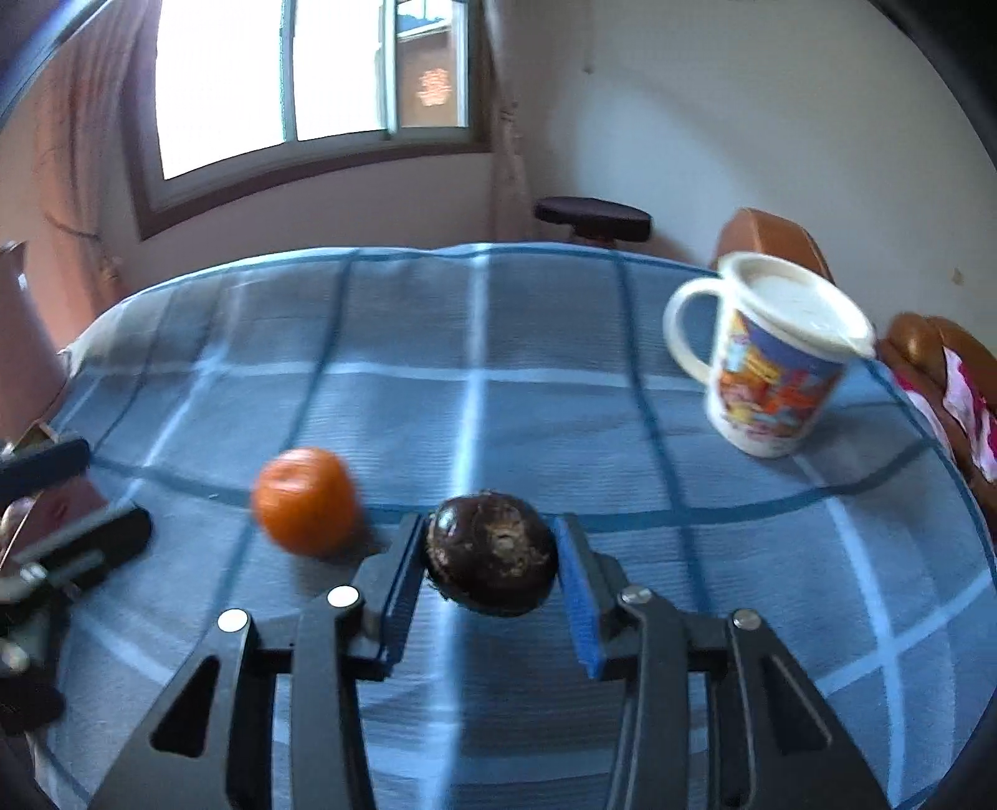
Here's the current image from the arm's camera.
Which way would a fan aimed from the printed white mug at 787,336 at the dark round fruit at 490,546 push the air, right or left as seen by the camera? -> left
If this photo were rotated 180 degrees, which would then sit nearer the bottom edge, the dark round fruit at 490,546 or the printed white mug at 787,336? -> the printed white mug
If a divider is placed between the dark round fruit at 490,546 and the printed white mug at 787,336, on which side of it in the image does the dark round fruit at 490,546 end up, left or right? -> left
